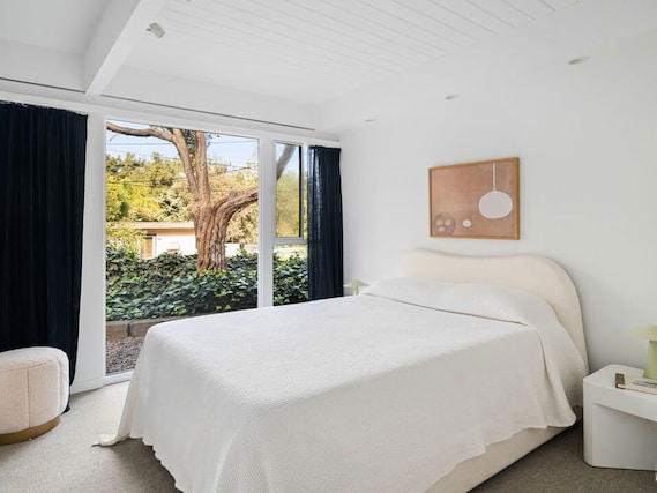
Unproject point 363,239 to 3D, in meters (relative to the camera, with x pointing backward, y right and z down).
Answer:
(-4.30, 0.36, -0.07)

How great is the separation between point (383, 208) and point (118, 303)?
2616mm

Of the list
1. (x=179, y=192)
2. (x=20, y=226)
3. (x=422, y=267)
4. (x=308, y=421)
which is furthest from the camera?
(x=179, y=192)

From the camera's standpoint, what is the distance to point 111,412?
9.44 feet

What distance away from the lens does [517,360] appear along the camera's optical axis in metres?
2.13

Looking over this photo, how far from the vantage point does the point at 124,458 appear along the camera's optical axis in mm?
2295

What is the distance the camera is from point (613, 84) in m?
2.47

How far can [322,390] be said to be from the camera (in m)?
1.52

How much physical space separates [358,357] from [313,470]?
1.92 ft

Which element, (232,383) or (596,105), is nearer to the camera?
(232,383)

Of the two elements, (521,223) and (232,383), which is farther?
(521,223)

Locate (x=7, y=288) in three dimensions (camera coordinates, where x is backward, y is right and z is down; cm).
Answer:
(-286, -211, 27)

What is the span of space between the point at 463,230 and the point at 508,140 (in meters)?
0.74

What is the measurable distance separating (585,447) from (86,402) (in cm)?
318

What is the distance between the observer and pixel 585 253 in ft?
8.59

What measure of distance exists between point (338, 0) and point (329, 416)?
2.07m

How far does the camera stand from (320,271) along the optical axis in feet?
14.2

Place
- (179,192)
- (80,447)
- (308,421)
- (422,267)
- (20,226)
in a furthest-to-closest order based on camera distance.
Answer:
1. (179,192)
2. (422,267)
3. (20,226)
4. (80,447)
5. (308,421)

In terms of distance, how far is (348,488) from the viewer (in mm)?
1417

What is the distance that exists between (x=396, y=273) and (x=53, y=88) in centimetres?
302

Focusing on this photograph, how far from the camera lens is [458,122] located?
336 centimetres

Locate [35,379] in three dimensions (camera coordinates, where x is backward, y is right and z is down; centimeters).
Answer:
(-254, -172, 78)

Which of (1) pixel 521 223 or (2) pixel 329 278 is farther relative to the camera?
(2) pixel 329 278
